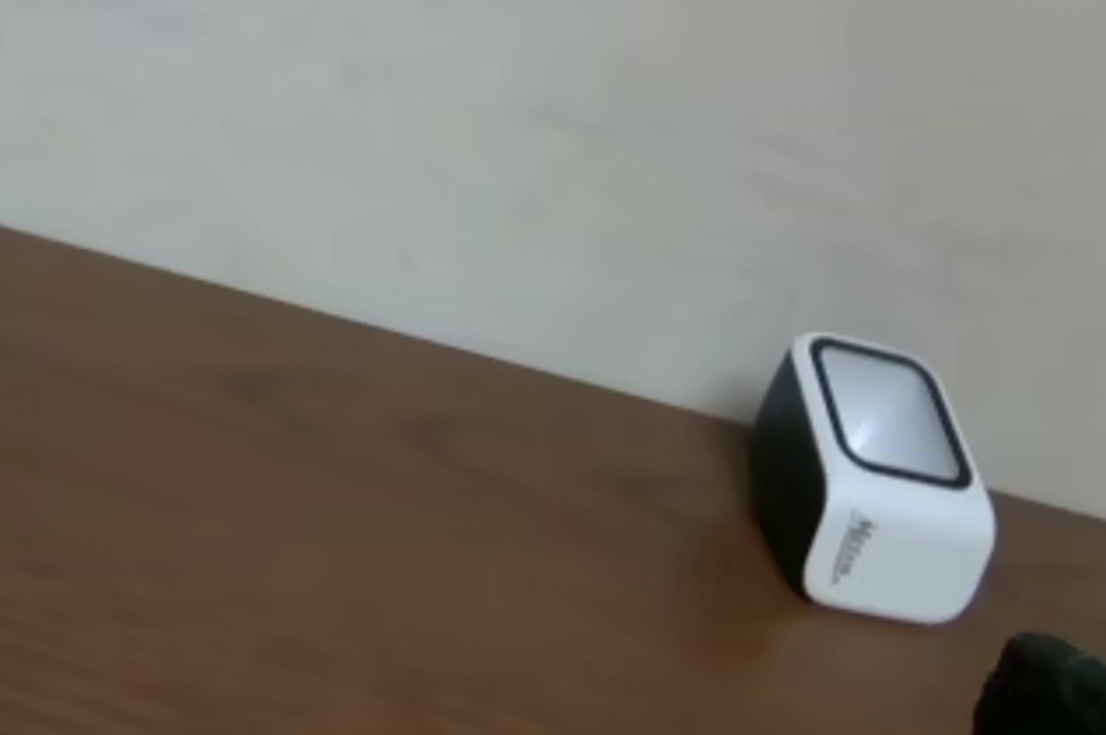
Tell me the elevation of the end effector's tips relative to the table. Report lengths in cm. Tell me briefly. The fingertips are 21.6 cm off the table.
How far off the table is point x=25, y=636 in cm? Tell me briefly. Point x=25, y=636 is 0.0 cm above the table.
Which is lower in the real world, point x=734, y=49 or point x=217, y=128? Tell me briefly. The one that's lower is point x=217, y=128.
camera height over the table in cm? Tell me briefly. The lens's height over the table is 28.4 cm.
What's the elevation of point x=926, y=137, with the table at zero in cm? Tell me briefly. Point x=926, y=137 is 18.9 cm above the table.
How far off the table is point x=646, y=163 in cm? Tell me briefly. Measured up from the table, point x=646, y=163 is at 13.4 cm.
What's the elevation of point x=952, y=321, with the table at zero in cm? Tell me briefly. Point x=952, y=321 is 9.7 cm above the table.
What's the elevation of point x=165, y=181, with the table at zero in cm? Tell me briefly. Point x=165, y=181 is 5.3 cm above the table.
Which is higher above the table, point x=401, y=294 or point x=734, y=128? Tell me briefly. Of point x=401, y=294 and point x=734, y=128, point x=734, y=128 is higher.
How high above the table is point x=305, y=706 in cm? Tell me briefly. Relative to the table, the height of point x=305, y=706 is 0.0 cm.
